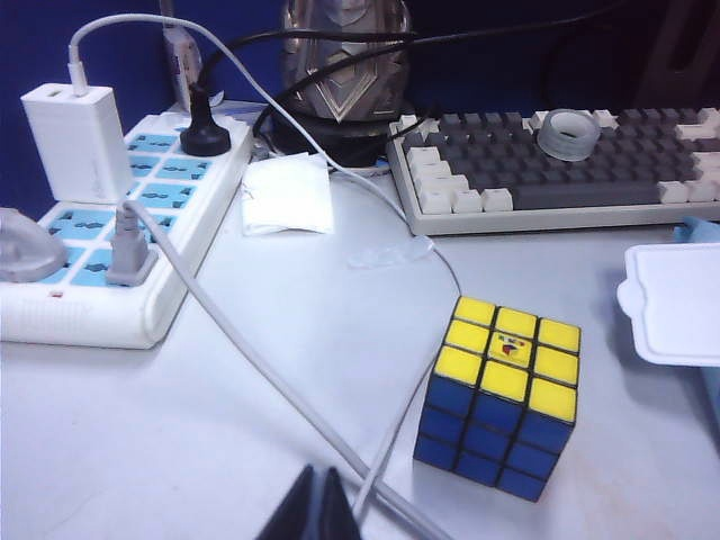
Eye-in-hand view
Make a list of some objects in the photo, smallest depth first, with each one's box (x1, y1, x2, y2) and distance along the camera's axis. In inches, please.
- rubik's cube: [414, 297, 580, 502], 7.9 in
- white cable: [352, 357, 434, 521], 9.1 in
- gray power plug: [0, 207, 68, 282], 11.1 in
- gray power plug: [106, 206, 159, 287], 11.2 in
- white plastic lid: [618, 243, 720, 367], 11.4 in
- white power adapter: [21, 83, 133, 204], 12.8 in
- white power strip: [0, 114, 252, 349], 14.4 in
- mechanical keyboard: [387, 108, 720, 235], 16.0 in
- black power plug: [180, 83, 231, 156], 16.2 in
- clear tape roll: [538, 109, 601, 162], 16.4 in
- black cable: [198, 28, 417, 87], 16.7 in
- white power adapter: [163, 26, 201, 111], 20.8 in
- black cable: [538, 24, 613, 110], 21.7 in

